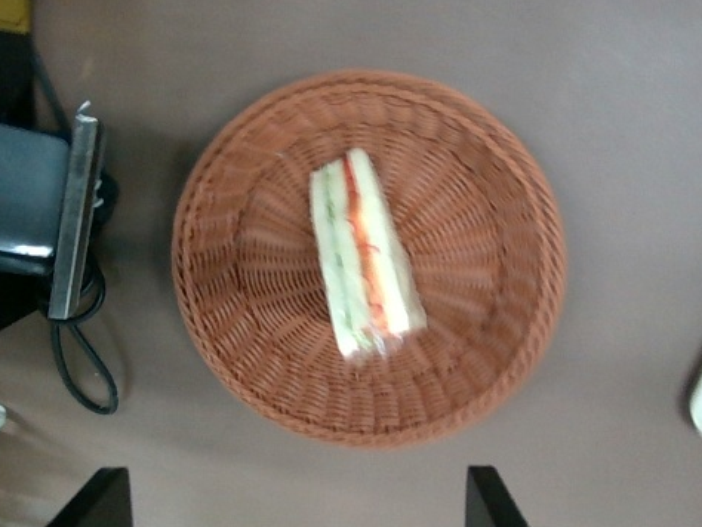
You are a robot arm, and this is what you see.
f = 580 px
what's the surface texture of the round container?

woven wicker pattern

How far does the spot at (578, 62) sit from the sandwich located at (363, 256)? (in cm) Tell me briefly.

Best guess: 21.6cm.

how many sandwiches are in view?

just one

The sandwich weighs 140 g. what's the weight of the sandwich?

The sandwich weighs 140 g.

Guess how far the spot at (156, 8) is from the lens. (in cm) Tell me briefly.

The depth is 44.6cm.

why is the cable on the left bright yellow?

It isn't yellow, the cable on the left is black.

